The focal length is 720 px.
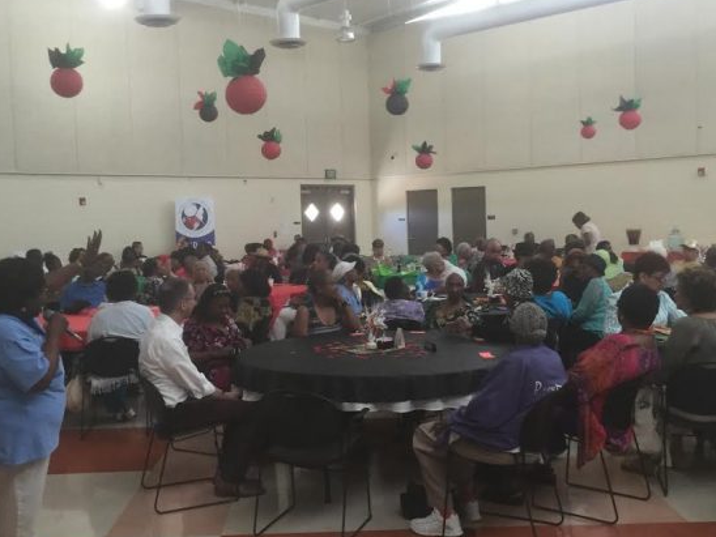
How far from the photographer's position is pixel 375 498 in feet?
13.2

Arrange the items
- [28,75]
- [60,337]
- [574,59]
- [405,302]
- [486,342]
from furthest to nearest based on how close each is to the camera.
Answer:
[574,59], [28,75], [405,302], [486,342], [60,337]

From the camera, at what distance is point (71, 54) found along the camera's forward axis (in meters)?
7.63

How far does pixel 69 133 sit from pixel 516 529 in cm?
1026

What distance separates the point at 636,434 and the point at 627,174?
8722 millimetres

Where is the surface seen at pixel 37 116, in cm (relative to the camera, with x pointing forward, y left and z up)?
(1115, 504, 238)

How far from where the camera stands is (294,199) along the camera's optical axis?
14817 mm

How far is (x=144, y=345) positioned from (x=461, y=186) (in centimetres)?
1160

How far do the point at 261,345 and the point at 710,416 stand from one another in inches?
102

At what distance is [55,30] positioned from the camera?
11341mm

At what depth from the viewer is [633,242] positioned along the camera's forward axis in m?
11.9

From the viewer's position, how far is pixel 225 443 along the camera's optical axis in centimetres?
411

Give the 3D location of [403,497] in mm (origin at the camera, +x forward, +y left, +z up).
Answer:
(3827, -237, -1206)

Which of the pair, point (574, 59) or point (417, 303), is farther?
point (574, 59)

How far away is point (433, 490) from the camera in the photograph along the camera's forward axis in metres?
3.55

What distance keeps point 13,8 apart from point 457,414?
10.5m

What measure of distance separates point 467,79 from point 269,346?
36.6 ft

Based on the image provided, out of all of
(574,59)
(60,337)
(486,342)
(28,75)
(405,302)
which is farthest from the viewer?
(574,59)

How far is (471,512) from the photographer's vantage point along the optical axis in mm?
3653

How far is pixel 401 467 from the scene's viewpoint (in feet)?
14.6

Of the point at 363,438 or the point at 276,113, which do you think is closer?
the point at 363,438

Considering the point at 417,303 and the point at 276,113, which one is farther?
the point at 276,113

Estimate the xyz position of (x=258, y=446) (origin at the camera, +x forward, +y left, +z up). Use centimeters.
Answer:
(375, 52, -92)
